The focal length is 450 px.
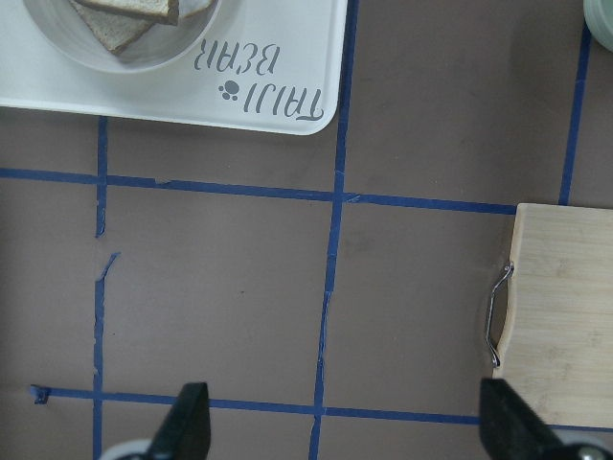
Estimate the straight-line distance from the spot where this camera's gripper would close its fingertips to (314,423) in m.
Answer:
0.375

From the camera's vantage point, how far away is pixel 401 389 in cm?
49.5

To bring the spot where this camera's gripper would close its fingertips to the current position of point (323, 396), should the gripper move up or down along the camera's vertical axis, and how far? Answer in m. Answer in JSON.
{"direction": "down", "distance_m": 0.127}

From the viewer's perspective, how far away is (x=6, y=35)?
0.442 m

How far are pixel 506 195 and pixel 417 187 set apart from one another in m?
0.094

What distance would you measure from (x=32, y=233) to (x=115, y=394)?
0.638 feet

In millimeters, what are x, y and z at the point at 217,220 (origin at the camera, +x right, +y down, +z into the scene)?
(-95, -10, 467)

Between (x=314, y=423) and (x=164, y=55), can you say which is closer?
(x=164, y=55)

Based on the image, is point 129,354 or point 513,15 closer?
point 513,15

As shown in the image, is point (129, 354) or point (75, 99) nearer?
point (75, 99)

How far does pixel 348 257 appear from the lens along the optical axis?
475 mm

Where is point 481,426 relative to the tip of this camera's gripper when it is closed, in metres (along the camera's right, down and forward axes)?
(0.045, 0.007, -0.014)

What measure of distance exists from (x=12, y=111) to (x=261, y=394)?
1.295 feet

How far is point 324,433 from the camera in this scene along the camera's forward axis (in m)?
0.502

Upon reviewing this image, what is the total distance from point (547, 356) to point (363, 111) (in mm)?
325

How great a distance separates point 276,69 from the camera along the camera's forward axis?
0.447 m

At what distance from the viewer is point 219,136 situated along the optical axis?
1.499ft

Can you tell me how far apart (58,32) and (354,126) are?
31.0 centimetres

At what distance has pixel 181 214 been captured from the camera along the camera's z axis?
466 mm

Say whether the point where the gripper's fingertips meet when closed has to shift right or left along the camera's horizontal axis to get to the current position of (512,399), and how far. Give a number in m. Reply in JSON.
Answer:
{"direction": "right", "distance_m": 0.047}

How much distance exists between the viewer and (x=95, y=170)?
460 mm

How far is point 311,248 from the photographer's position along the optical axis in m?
0.473

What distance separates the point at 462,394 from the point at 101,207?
0.440 m

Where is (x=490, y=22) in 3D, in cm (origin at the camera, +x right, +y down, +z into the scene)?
(18.2, -20.7, 44.3)

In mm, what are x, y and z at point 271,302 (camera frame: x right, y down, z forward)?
(-40, 78, 480)
